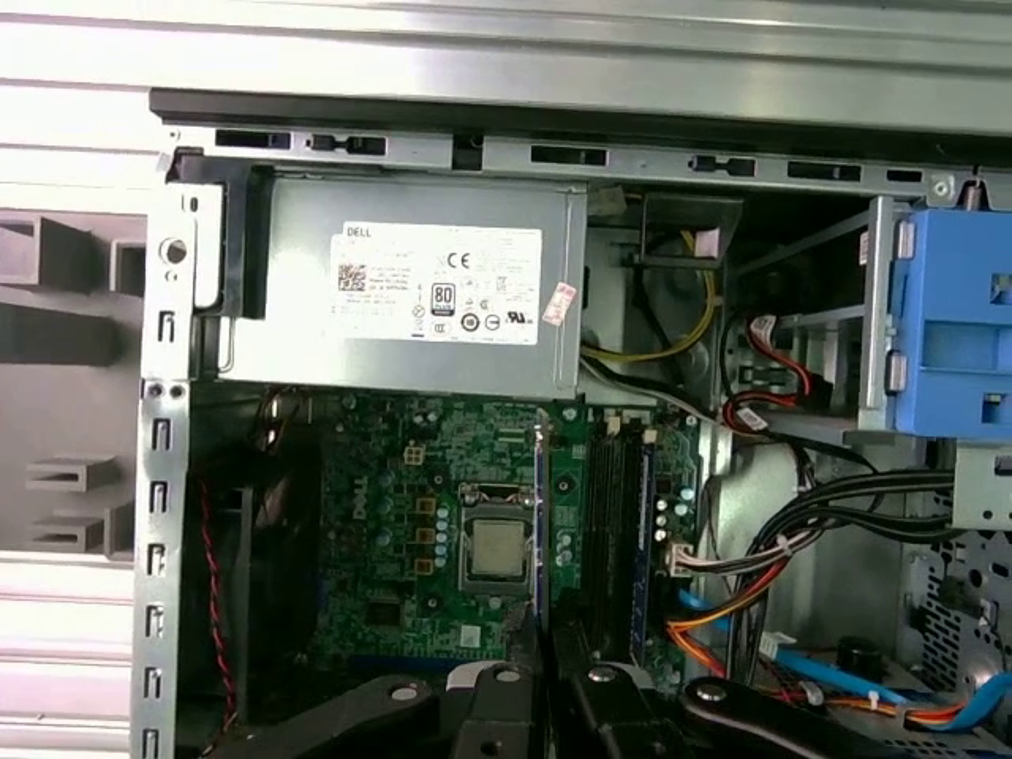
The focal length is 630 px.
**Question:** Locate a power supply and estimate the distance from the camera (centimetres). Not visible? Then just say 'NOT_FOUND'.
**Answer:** (x=419, y=293), 23.1 centimetres

